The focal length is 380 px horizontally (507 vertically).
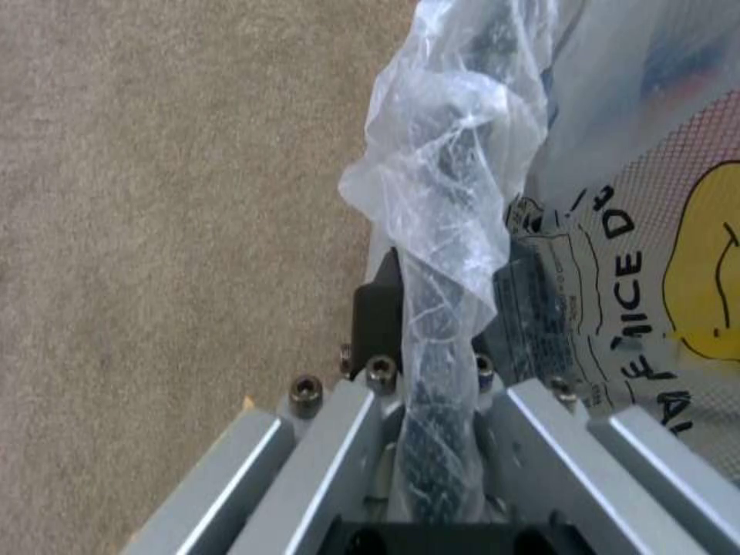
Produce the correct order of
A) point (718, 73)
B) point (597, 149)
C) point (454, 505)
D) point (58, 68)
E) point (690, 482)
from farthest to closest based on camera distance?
1. point (58, 68)
2. point (597, 149)
3. point (718, 73)
4. point (454, 505)
5. point (690, 482)

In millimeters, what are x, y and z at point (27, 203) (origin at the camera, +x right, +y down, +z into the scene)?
(-289, -49, 317)

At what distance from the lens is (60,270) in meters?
0.311

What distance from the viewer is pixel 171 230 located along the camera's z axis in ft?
1.109

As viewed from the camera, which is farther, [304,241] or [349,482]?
[304,241]

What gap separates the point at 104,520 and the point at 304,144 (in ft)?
0.970

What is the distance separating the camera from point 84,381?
0.298m

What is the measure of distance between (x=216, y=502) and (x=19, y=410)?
327mm

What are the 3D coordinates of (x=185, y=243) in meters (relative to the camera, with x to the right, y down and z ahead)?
(-0.165, -0.025, 0.339)

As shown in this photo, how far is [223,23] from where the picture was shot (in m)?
0.395

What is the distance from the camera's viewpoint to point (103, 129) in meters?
0.344

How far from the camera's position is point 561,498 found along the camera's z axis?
7.3 centimetres

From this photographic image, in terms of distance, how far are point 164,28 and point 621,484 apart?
18.03 inches

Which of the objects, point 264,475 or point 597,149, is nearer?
point 264,475

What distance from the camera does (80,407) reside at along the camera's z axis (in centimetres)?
29.4

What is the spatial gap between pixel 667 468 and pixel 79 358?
370 mm

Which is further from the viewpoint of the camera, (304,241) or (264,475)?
(304,241)

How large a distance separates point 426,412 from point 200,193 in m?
0.320

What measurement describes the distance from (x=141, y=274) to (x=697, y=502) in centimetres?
36.4

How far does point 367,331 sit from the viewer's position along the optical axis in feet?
0.375

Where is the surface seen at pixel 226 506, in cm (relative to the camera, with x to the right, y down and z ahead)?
(-2.5, 3.0, 6.7)

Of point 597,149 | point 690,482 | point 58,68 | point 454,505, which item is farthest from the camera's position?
point 58,68

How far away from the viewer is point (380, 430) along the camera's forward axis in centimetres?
9.6
